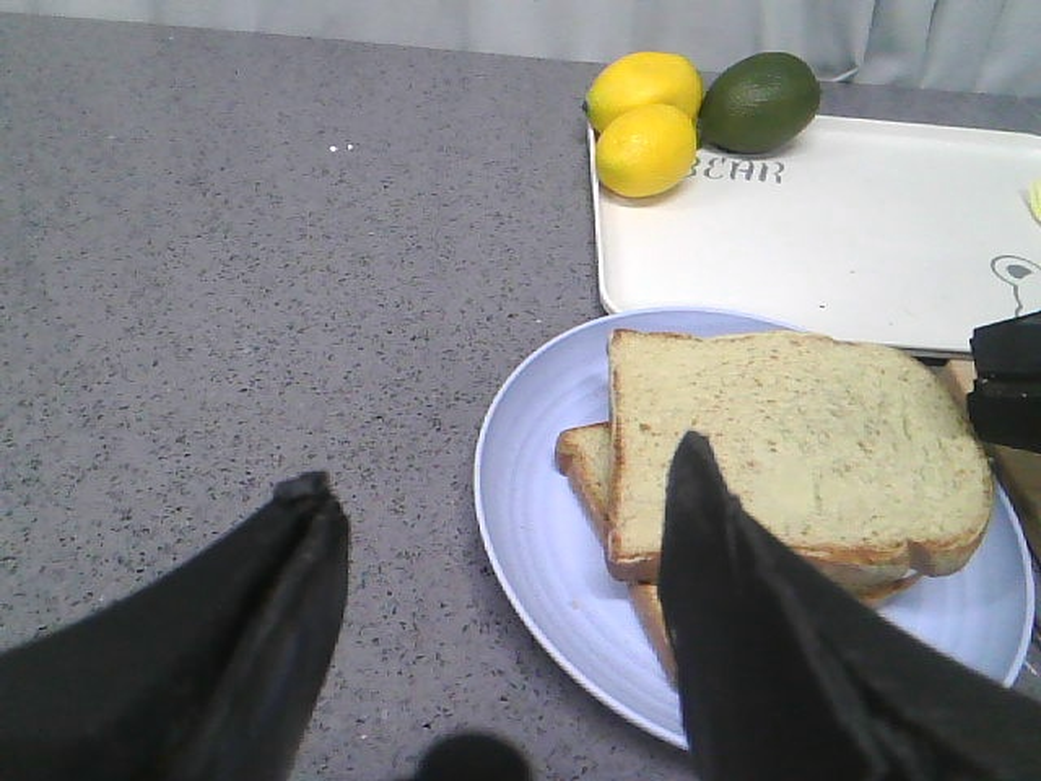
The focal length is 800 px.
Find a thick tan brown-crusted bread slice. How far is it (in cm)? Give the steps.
Location: (843, 446)
Opposite edges: (614, 459), (987, 462)
Span in pixels = sqrt((987 - 614)^2 + (462 - 459)^2) = 373 px
Real span ≈ 14.1 cm
Depth = focal length * real span / span in pixels = 800 * 14.1 / 373 = 30.2 cm
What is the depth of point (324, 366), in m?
0.405
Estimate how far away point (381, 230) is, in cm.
49.5
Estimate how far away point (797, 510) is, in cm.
30.4
